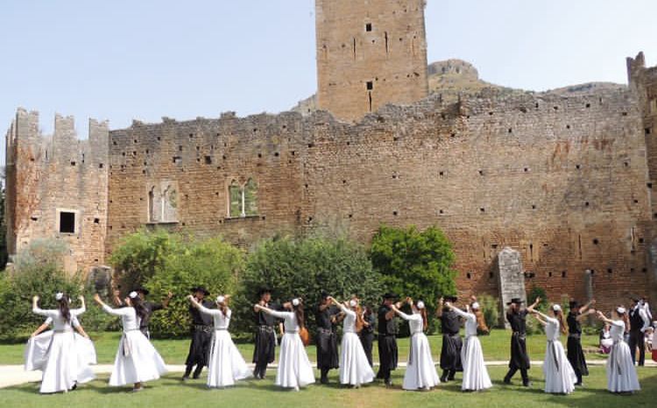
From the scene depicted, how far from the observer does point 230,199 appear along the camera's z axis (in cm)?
2809

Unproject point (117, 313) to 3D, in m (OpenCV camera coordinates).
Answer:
(-3.74, 1.95, 11.23)

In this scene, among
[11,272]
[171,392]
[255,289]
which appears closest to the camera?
[171,392]

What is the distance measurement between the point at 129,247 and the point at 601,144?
19.5 metres

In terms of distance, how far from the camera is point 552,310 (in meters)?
12.6

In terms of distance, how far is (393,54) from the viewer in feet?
113

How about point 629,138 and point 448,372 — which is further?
point 629,138

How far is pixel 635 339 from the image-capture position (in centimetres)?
1498

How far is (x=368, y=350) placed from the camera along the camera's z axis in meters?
13.6

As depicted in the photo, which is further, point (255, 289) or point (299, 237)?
point (299, 237)

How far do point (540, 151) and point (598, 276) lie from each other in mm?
5184

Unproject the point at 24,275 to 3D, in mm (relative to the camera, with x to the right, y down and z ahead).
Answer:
(-11159, 2617, 23203)

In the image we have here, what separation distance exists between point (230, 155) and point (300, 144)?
3168 millimetres

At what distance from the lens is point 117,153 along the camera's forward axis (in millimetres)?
29047

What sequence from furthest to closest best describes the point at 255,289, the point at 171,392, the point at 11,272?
the point at 11,272, the point at 255,289, the point at 171,392

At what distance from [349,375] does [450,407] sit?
95.6 inches

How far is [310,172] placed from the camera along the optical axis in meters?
27.0

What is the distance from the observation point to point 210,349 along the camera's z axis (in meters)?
12.0

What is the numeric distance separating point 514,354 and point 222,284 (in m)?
13.0

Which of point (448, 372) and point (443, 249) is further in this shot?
point (443, 249)

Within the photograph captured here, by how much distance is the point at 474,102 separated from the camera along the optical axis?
1011 inches

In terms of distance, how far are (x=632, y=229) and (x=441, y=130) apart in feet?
26.6

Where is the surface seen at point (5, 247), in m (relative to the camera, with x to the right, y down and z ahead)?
(-17.07, 2.29, 33.47)
